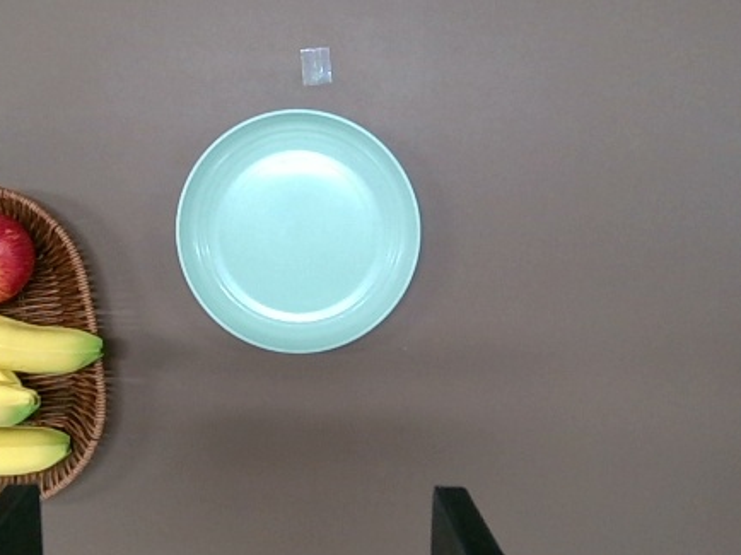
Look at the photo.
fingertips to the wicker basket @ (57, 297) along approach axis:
0.41 m.
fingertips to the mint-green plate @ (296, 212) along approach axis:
0.40 m.
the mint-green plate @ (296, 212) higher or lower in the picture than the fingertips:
Higher.
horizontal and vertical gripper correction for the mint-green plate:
0.02 m to the right / 0.06 m up.
